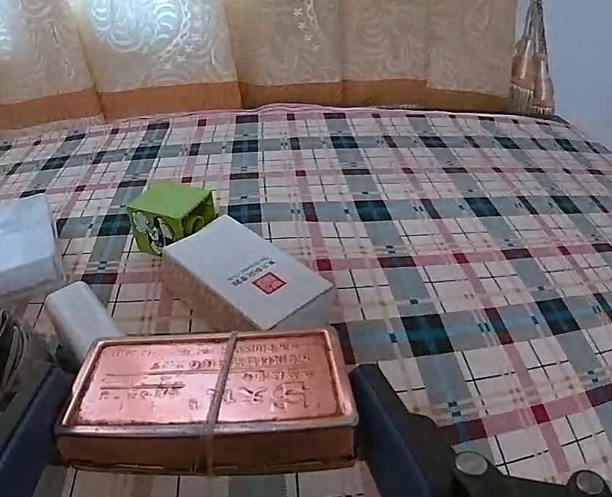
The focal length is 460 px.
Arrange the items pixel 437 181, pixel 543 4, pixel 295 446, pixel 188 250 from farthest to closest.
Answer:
pixel 543 4 > pixel 437 181 > pixel 188 250 > pixel 295 446

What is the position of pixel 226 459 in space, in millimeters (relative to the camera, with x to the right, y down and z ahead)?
(-16, 48, 93)

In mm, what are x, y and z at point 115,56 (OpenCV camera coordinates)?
(-177, -189, 384)

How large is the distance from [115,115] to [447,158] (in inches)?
12.82

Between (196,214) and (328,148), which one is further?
(328,148)

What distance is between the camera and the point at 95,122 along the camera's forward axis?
41.4 centimetres

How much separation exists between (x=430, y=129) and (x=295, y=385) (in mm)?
361

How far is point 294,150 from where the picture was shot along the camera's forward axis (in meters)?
0.365

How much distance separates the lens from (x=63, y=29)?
35.2 cm

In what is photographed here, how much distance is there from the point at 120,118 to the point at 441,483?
44.9 cm

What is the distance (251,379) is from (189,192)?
0.526ft

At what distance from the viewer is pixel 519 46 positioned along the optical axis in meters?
0.458

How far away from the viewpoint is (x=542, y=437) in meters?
0.163

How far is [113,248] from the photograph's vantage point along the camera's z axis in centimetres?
25.4

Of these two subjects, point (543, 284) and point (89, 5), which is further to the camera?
point (89, 5)

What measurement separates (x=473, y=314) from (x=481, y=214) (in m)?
0.100

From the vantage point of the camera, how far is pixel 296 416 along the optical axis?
97 millimetres

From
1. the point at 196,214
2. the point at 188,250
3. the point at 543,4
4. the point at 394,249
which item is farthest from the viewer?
the point at 543,4

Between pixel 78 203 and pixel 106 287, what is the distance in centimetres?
10.4

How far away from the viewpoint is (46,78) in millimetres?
379

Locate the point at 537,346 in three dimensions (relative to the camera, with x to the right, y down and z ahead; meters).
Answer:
(0.119, 0.048, 0.204)

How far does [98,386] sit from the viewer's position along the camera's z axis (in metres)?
0.101

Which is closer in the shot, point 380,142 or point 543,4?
point 380,142
